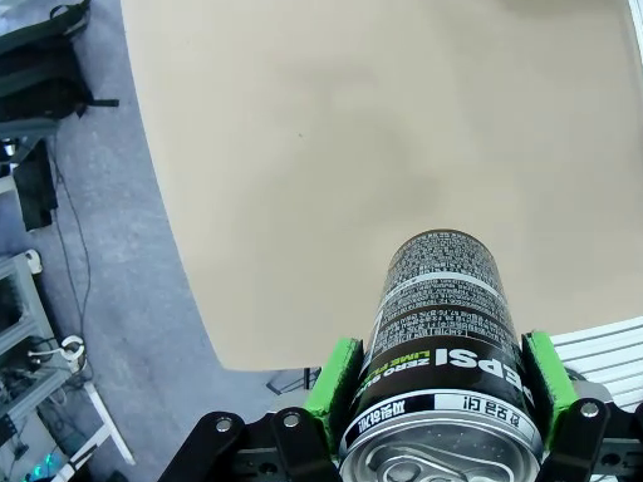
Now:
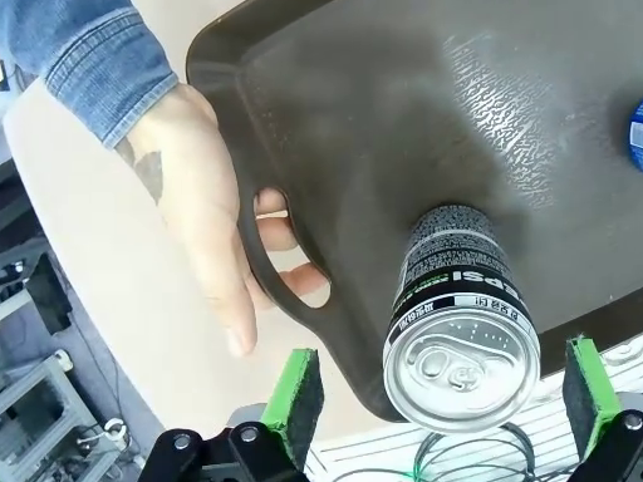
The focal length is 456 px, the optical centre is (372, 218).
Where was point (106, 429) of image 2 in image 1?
[62, 346]
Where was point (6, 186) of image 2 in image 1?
[27, 51]
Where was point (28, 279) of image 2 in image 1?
[17, 164]
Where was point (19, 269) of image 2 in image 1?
[10, 151]
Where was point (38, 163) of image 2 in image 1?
out of view
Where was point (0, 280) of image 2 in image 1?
out of view
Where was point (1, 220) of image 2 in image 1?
[15, 83]
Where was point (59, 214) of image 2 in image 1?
[163, 5]
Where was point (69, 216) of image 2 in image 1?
[178, 9]
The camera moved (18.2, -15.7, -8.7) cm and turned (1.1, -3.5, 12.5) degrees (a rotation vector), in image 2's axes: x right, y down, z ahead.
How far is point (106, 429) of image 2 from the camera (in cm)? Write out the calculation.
In image 1: (62, 346)
Lens distortion: too large to triangulate
Estimated depth ≈ 181.7 cm
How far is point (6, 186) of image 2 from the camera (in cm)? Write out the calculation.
In image 1: (27, 51)
Lens distortion: too large to triangulate
Estimated depth ≈ 127.0 cm
